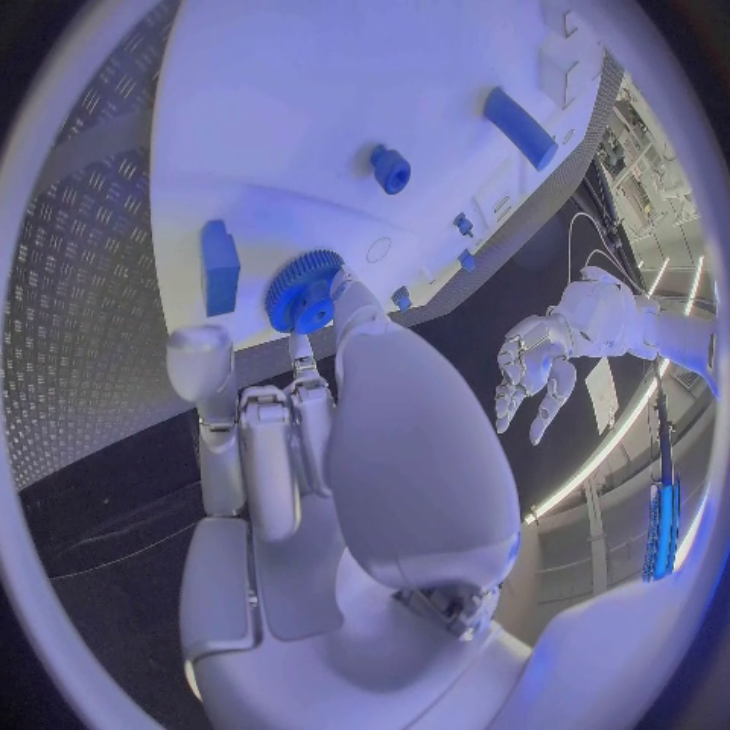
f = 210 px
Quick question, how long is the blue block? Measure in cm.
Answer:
Around 3.2 centimetres long.
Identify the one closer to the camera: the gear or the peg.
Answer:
Closer: the peg
